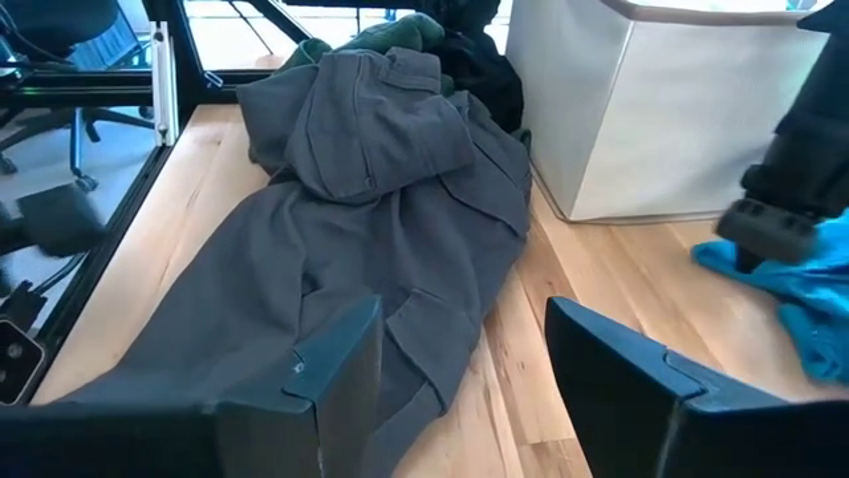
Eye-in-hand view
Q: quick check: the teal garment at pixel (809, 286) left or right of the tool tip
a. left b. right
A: b
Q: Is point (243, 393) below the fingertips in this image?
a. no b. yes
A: b
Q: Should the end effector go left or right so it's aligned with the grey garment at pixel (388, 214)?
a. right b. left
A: b
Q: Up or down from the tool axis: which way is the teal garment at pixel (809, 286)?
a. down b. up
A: a
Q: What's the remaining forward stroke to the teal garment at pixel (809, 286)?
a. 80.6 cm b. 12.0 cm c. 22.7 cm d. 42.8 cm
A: c
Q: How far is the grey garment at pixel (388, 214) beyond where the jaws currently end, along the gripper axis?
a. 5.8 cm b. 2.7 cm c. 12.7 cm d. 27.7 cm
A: d
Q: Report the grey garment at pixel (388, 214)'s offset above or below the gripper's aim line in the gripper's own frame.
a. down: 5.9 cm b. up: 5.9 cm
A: a
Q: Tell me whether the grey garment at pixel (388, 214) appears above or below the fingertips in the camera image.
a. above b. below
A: a
